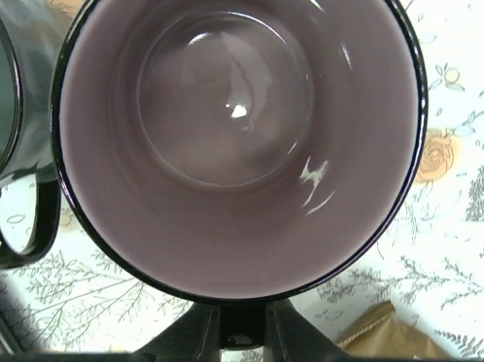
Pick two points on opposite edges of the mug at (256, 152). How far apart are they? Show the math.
Real span ≈ 8.7 cm
Edges: (53, 152), (420, 152)
Span in pixels = 420 - 53 = 367 px
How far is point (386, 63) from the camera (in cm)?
9.6
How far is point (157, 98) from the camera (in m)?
0.14
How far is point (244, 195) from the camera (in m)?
0.15
